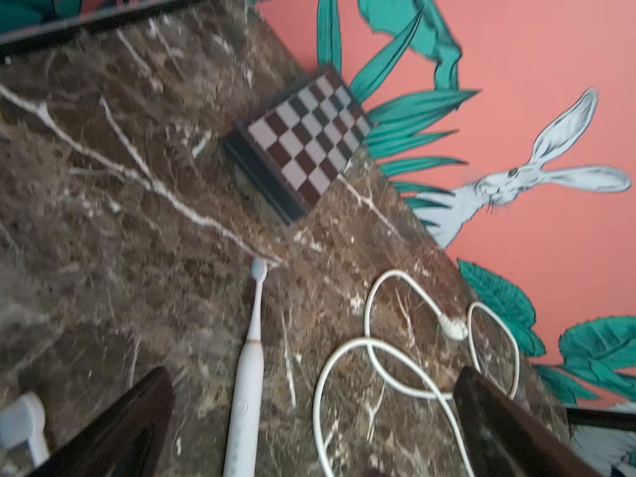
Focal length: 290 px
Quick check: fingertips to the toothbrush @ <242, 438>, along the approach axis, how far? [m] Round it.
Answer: 0.07 m
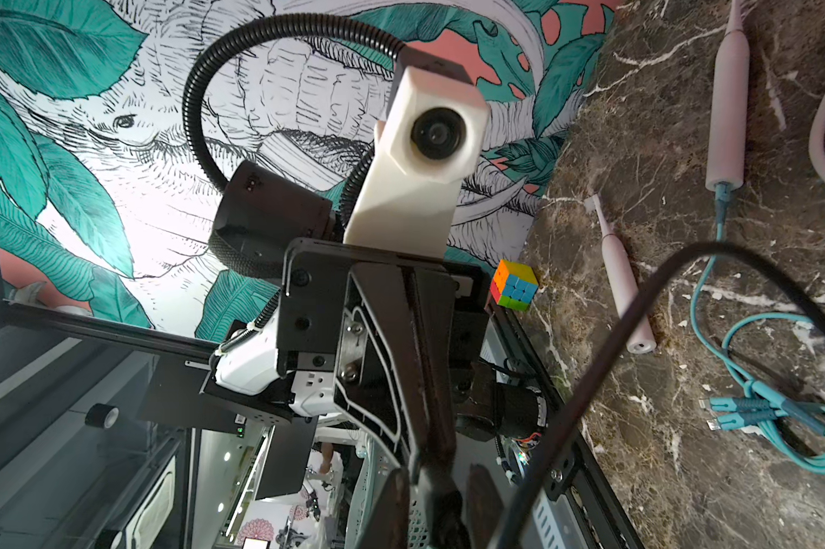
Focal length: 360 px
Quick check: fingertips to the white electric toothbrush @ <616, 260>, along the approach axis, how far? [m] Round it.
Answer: 0.30 m
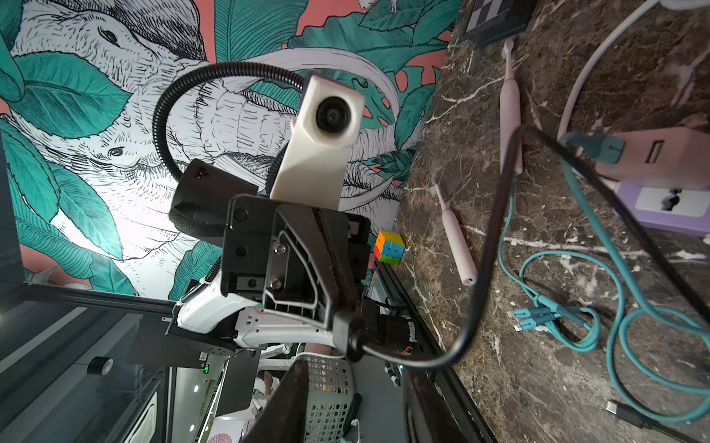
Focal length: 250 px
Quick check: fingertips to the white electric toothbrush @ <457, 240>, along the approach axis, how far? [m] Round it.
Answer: 0.28 m
